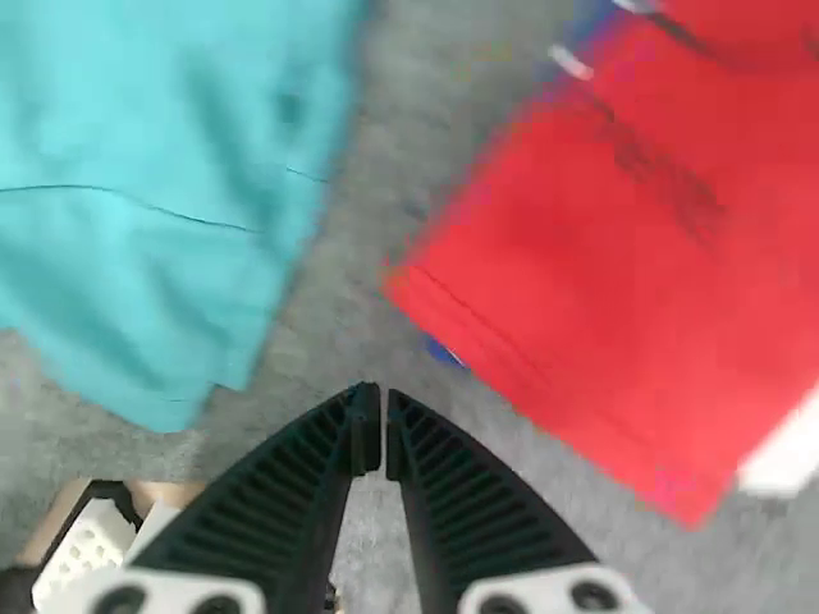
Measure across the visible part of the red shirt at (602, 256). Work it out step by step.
True size: about 13.5 cm
Edge pixels: (602, 32), (602, 467)
Apparent size = 467 - 32 = 435 px
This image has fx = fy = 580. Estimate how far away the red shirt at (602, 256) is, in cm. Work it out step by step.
Depth = focal length * true size / apparent size = 580 * 13.5 / 435 = 18.0 cm
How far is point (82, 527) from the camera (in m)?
0.25
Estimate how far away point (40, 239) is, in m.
0.22
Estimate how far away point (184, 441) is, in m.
0.25
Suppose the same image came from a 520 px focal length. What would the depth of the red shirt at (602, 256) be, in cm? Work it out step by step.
Depth = focal length * true size / apparent size = 520 * 13.5 / 435 = 16.1 cm
